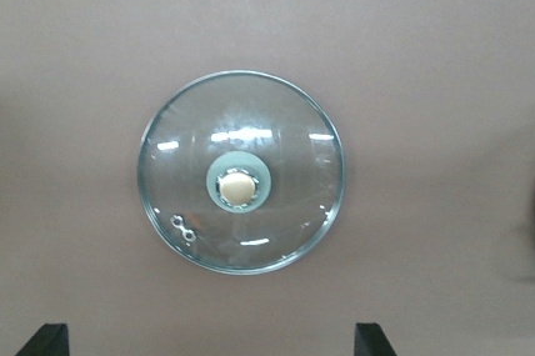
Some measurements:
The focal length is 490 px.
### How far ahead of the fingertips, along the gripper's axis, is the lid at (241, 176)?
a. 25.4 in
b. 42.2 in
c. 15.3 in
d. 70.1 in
c

